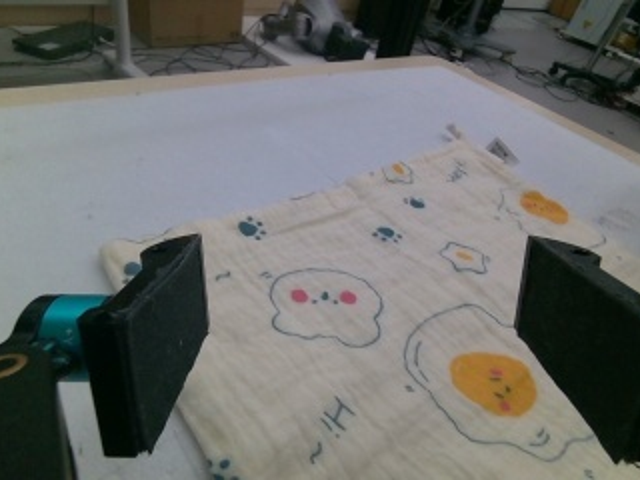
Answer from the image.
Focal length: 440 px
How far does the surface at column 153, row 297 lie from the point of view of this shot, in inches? 2.8 in
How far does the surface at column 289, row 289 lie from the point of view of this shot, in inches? 8.4 in
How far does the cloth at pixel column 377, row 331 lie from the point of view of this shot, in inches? 8.0 in
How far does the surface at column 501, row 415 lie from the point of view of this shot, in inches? 7.2 in
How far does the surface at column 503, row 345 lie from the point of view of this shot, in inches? 8.4 in
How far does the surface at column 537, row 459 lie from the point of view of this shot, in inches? 6.7 in
